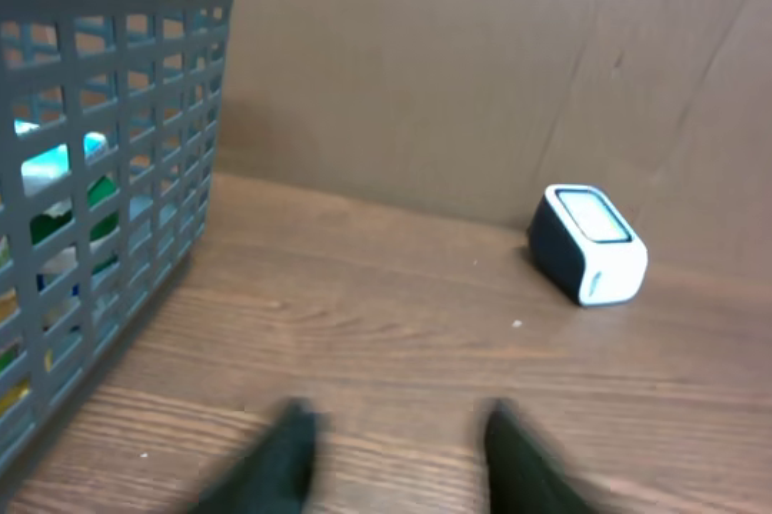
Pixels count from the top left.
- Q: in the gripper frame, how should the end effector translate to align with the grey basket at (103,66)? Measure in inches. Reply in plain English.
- 4.6 inches to the left and 2.3 inches up in the gripper's own frame.
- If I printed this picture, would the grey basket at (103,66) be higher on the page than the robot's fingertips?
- Yes.
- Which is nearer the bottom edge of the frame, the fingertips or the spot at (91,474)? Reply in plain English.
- The spot at (91,474) is closer to the bottom edge than the fingertips.
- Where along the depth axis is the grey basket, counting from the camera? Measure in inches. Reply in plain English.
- It's roughly 7.6 inches from the lens.
